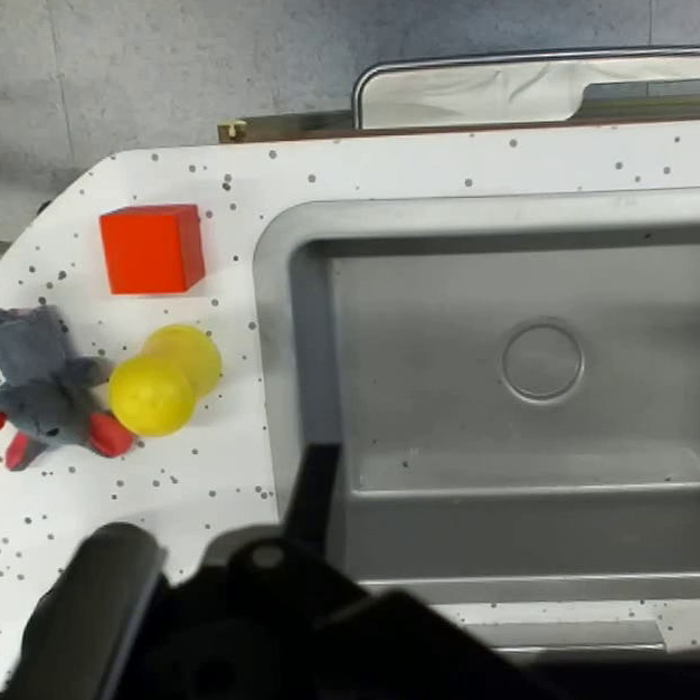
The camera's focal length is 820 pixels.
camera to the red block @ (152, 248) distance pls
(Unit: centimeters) 30.5
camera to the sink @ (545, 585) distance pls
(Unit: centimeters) 37.6
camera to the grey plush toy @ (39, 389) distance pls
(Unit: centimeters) 32.4
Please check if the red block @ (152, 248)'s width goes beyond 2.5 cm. Yes.
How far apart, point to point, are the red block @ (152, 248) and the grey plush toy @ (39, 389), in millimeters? 76
